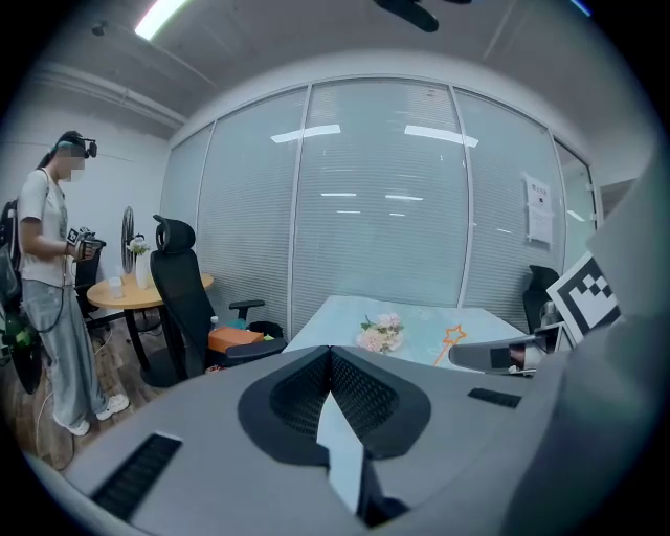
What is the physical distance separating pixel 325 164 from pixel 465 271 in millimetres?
1121

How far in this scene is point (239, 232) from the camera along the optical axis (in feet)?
3.72

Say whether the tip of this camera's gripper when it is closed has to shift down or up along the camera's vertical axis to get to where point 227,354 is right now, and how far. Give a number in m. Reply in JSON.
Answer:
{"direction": "down", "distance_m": 0.274}

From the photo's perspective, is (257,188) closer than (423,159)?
No

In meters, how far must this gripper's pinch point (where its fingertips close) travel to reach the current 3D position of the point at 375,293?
0.88

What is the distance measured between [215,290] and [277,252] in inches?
32.13

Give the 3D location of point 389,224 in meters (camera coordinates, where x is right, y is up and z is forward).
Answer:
(0.331, 0.257, 0.889)

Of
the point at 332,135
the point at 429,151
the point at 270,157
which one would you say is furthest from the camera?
the point at 270,157

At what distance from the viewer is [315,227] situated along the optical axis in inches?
38.95

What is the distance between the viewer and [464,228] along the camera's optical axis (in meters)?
0.79

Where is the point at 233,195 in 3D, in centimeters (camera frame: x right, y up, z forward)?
(-82.6, 60.3, 111.7)

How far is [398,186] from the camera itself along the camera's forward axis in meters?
0.85

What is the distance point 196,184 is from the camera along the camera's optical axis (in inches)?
48.47

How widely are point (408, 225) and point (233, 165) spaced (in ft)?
4.82

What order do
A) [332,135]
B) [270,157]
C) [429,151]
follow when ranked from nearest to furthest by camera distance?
[429,151] → [332,135] → [270,157]

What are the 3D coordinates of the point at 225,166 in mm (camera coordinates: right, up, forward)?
(-974, 911, 1118)

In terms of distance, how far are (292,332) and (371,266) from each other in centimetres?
74.0

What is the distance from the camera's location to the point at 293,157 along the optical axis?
969 millimetres

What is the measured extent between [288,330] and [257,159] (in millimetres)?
1353

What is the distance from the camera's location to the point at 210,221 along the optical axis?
1208mm

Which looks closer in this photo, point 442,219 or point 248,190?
point 442,219

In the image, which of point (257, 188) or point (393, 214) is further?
point (257, 188)

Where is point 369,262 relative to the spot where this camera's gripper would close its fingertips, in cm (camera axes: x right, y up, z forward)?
(20.4, 8.8, 82.9)

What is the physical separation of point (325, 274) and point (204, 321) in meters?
0.74

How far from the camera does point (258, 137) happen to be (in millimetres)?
1018

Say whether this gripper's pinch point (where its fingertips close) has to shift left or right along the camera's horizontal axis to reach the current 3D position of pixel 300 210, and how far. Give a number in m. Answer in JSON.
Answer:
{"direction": "left", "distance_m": 0.225}

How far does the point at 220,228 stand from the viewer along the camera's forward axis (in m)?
1.18
